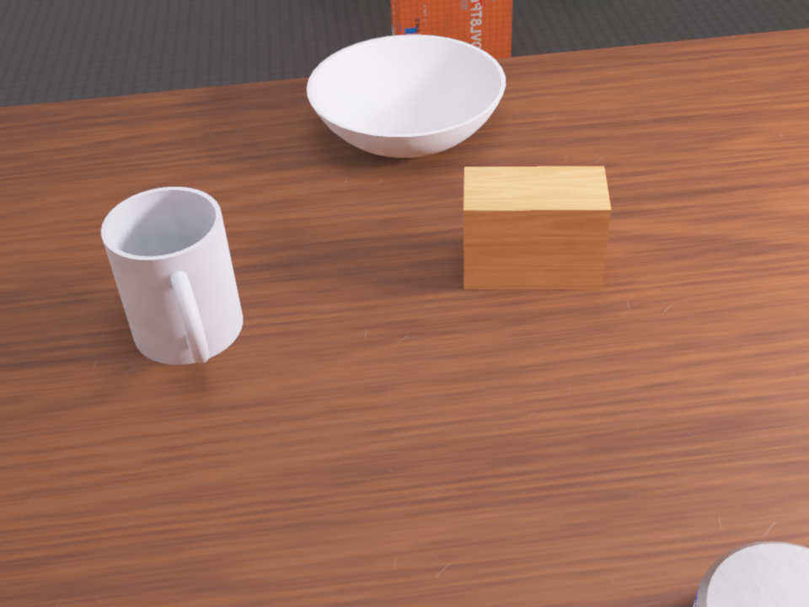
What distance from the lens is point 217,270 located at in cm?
61.9

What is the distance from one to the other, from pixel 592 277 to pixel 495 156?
0.566ft

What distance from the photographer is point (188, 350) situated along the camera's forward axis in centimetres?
63.8

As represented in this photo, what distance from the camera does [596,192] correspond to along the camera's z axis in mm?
649

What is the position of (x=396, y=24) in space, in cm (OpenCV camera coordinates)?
(-1.9, -66.3, 239.4)

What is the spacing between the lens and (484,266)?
0.673 meters

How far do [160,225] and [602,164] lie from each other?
34.6cm

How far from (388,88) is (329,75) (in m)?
0.056

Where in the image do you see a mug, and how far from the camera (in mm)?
(174, 274), 595 mm

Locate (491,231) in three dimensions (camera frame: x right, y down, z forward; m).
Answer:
(0.056, -0.047, 0.653)

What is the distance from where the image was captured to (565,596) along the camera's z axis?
1.676ft

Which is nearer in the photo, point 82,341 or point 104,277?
point 82,341

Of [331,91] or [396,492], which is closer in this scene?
[396,492]

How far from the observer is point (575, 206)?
640 millimetres

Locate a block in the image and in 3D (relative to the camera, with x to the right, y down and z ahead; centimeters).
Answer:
[535, 228], at (8.4, -4.9, 64.9)

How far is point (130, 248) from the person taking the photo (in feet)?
2.123

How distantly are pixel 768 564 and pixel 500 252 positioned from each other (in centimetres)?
26.6

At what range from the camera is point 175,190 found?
639 millimetres

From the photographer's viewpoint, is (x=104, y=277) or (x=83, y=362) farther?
(x=104, y=277)
